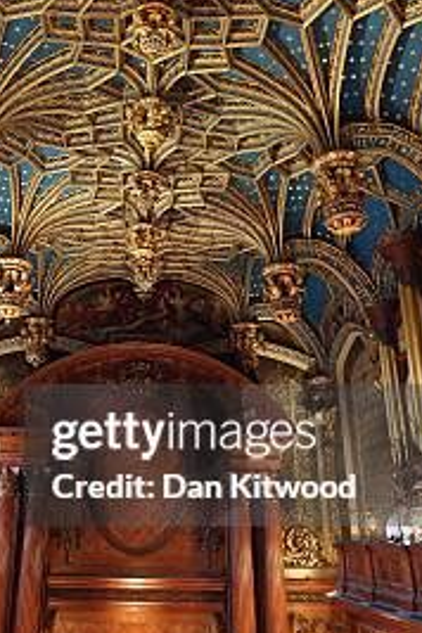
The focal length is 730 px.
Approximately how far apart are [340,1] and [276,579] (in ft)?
44.1

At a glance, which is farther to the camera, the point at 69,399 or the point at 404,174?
the point at 69,399

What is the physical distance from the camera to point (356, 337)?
1979cm

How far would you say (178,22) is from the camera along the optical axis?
36.7 ft

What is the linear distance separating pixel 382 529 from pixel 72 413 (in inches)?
332

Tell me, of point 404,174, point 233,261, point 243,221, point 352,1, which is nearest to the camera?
point 352,1

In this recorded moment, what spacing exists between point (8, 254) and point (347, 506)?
11371 mm

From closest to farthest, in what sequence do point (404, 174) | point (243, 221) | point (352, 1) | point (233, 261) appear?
point (352, 1) < point (404, 174) < point (243, 221) < point (233, 261)

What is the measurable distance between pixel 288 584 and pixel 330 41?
14.1 m

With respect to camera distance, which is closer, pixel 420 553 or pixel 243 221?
pixel 420 553

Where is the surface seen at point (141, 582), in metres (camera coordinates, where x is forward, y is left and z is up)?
(18.88, 1.78, -6.34)

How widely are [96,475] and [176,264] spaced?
6.24m

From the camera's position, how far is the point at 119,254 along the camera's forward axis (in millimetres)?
21167

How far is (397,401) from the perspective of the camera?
52.8 feet

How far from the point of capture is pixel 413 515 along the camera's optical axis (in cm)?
1527

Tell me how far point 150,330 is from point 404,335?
9.40 m

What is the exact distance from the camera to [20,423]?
62.5 ft

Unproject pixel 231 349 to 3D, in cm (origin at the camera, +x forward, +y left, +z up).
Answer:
(2241, -55, -89)

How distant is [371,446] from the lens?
63.4 ft

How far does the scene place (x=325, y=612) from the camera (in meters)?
20.3

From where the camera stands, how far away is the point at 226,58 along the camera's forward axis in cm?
1283

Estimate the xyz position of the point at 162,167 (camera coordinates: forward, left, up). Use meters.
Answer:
(15.87, 1.07, 3.31)

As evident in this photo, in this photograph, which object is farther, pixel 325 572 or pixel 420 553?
pixel 325 572
